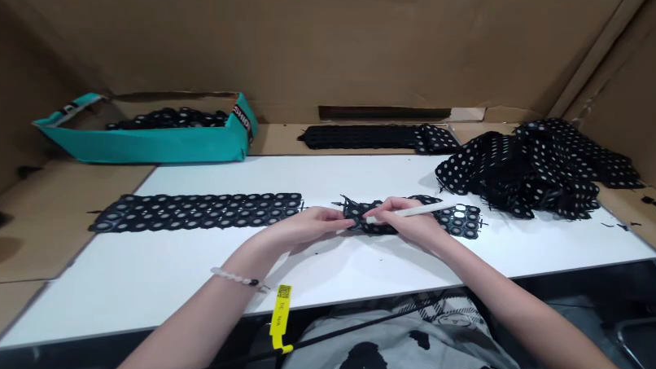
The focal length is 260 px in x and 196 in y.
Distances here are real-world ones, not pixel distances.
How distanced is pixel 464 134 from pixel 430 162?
213mm

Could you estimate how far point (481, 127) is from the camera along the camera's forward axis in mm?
707

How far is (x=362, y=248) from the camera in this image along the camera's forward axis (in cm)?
38.6

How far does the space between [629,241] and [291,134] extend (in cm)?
75.4

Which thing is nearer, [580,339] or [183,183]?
[580,339]

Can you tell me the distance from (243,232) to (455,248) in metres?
0.321

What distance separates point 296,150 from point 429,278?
0.473 meters

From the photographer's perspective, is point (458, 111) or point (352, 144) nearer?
point (352, 144)

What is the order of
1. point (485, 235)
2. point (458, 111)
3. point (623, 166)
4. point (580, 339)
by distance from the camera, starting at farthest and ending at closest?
1. point (458, 111)
2. point (623, 166)
3. point (485, 235)
4. point (580, 339)

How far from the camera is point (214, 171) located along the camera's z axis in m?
0.610

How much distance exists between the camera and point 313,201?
49.5 cm

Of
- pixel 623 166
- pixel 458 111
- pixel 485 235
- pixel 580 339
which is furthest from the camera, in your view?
pixel 458 111

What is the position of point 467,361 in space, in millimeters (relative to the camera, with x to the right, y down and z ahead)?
(158, 278, 253)

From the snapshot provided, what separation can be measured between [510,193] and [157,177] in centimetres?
64.2

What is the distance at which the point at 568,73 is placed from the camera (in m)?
0.572

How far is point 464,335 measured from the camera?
34.4cm

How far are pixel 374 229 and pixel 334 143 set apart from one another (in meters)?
0.321

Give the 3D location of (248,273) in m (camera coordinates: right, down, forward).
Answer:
(-0.087, 0.134, 0.318)

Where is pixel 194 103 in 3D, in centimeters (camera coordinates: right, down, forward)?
(-27.0, -22.5, 69.4)

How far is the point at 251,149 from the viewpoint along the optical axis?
66.8 centimetres

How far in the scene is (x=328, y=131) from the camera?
672 millimetres

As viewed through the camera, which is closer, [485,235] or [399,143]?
[485,235]

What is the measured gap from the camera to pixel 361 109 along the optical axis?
0.754 m
